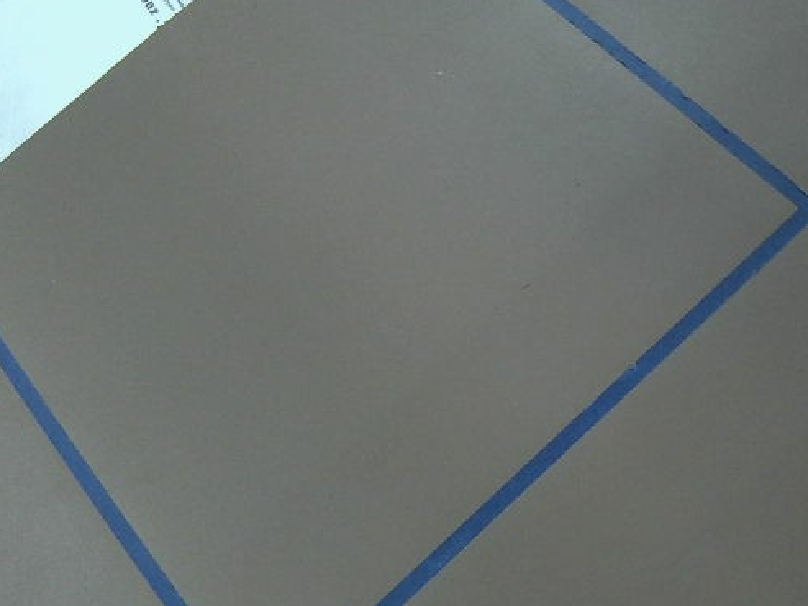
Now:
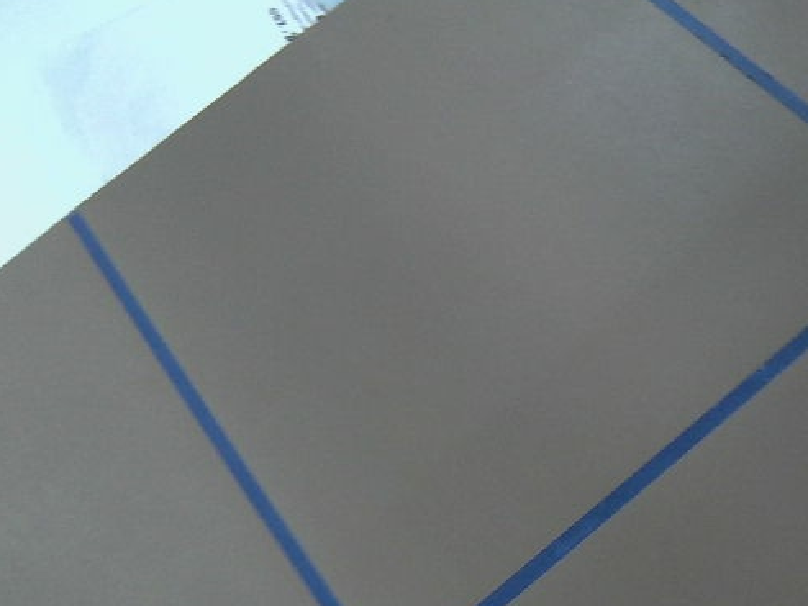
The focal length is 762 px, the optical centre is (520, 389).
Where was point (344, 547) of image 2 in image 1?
[212, 575]
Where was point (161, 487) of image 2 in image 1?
[18, 519]
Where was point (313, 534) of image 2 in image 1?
[179, 562]
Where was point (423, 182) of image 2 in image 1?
[287, 183]
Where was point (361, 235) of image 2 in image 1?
[223, 241]
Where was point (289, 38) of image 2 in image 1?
[159, 26]
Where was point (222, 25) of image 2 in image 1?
[87, 17]
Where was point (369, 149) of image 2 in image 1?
[230, 150]
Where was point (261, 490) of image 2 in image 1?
[123, 518]
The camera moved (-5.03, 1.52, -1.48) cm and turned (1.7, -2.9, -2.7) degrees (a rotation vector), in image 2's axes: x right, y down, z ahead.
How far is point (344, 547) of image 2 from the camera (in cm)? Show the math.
In image 1: (212, 575)
Lens distortion: small
With the camera's turn undone = (212, 575) rotated by (-1.7, 2.9, 2.7) degrees = (245, 582)
Parallax in x = 245 - 344 = -99 px
Pixels from centre = 245 - 520 = -275 px
Depth = (focal length * move right - pixels from centre * move ahead) / parallax = (762 * (-5.03) - (-275) * (-1.48)) / (-99) = (-3832.86 - 407) / (-99) = -4239.86 / (-99) = 42.8 cm
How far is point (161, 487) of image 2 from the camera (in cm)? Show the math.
In image 1: (18, 519)
Lens distortion: small
With the camera's turn undone = (18, 519) rotated by (-1.7, 2.9, 2.7) degrees = (63, 516)
Parallax in x = 63 - 161 = -98 px
Pixels from centre = 63 - 520 = -457 px
Depth = (focal length * move right - pixels from centre * move ahead) / parallax = (762 * (-5.03) - (-457) * (-1.48)) / (-98) = (-3832.86 - 676.36) / (-98) = -4509.22 / (-98) = 46.0 cm
